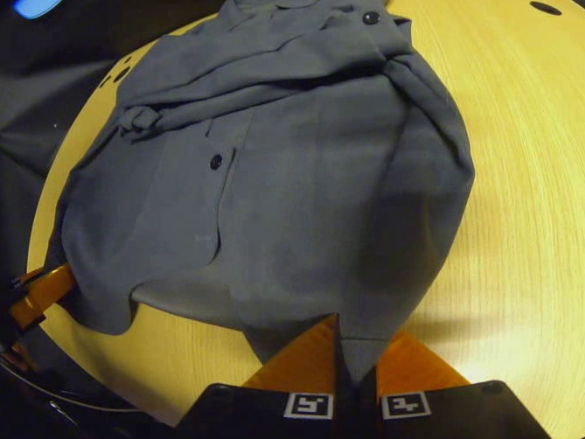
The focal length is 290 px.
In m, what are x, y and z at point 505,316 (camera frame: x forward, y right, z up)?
(0.122, 0.122, -0.070)

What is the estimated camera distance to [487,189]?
151 millimetres

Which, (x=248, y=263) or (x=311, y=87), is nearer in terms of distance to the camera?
(x=248, y=263)

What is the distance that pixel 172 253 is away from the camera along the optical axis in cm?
21.0

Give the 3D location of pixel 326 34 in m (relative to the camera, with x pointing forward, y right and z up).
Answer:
(0.182, 0.020, 0.170)

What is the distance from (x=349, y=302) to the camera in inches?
5.79

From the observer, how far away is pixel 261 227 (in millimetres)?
191

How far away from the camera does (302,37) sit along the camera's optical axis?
194 mm

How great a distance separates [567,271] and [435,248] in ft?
0.323

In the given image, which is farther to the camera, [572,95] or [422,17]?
[422,17]

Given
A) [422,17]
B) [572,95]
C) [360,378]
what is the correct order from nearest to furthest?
1. [360,378]
2. [572,95]
3. [422,17]

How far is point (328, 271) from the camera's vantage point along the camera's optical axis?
6.36 inches

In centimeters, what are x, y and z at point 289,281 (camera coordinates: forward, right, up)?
(16.9, -0.3, -4.3)

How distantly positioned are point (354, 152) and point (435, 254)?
95mm

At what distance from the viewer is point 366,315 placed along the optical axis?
0.137 meters

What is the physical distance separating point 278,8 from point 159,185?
1.221 ft

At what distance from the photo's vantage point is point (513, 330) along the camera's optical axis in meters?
0.117

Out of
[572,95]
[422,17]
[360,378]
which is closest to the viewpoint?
[360,378]

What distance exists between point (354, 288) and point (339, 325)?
27mm

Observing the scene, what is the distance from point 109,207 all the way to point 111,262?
7.9 cm

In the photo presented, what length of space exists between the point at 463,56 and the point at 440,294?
9.89 inches

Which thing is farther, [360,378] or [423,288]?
[423,288]

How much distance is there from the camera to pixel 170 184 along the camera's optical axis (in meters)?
0.241
